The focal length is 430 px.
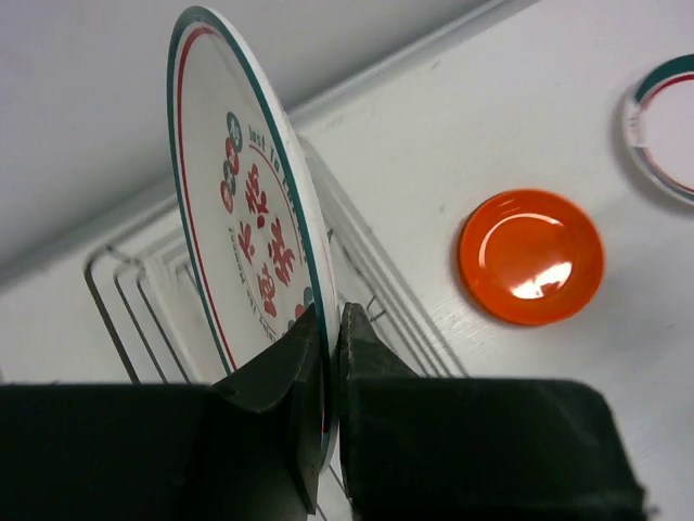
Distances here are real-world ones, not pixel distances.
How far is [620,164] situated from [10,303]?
0.742 meters

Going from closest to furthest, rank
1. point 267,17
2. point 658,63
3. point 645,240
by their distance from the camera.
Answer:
point 267,17, point 645,240, point 658,63

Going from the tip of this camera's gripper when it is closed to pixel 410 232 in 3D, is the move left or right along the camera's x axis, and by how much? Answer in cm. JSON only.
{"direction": "right", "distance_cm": 7.6}

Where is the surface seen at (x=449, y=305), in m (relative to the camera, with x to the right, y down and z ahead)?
(0.110, 0.043, 0.471)

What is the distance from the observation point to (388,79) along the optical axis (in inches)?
20.93

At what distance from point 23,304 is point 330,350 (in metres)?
0.542

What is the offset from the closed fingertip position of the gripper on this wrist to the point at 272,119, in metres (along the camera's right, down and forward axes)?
(-0.017, -0.059, -0.027)

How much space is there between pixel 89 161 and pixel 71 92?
0.312 feet

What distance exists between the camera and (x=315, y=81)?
21.20 inches

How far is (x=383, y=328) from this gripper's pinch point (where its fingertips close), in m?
0.327

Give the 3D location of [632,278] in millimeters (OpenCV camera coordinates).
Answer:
(314, 13, 466)

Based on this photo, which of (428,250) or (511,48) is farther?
(511,48)

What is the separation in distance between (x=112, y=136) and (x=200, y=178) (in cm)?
32.0

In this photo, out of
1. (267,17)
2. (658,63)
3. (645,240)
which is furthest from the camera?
(658,63)

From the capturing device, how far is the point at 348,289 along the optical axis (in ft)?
1.575

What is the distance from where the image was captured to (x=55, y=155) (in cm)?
43.8

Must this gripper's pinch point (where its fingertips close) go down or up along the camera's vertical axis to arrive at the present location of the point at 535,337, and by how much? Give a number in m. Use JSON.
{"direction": "down", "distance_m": 0.060}

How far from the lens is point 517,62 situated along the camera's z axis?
52.5cm

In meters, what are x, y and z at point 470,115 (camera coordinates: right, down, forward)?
(0.146, -0.184, 0.515)

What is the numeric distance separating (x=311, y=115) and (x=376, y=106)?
82mm

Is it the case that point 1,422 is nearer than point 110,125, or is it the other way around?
point 1,422

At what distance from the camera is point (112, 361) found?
47.8 centimetres

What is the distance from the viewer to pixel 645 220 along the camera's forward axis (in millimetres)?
478

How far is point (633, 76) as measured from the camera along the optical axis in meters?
0.514

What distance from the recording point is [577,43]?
527mm

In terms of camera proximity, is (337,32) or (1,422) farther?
(337,32)

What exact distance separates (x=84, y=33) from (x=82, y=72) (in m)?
0.039
